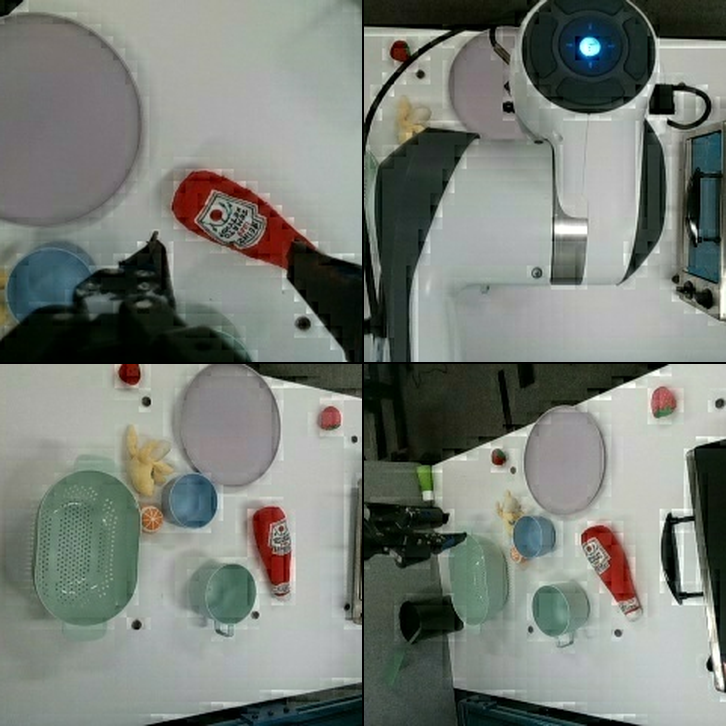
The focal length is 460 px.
Please report the distance between the lens and point <275, 312>.
(A) 60.0 cm (B) 103.5 cm
=> A
what is distance of the ketchup seen at <235, 219> to the camera
(A) 56.3 cm (B) 36.8 cm (C) 131.7 cm (D) 86.1 cm
=> A
How much distance lies between the ketchup seen at <235, 219> and point <263, 59>, point to point?
(A) 3.8 cm (B) 20.6 cm (C) 11.7 cm (D) 6.6 cm
=> B
the depth at point <252, 155>?
(A) 59.7 cm (B) 126.1 cm (C) 28.3 cm
=> A
How far do you reckon point <246, 86> is from point <100, 178>?
(A) 48.4 cm (B) 21.8 cm (C) 32.5 cm
=> B
Give the depth of point <246, 86> relative to the camera.
(A) 59.6 cm (B) 105.3 cm
=> A
Estimate the distance from the camera to point <118, 228>.
(A) 163.5 cm (B) 58.2 cm (C) 115.9 cm (D) 82.1 cm
=> B
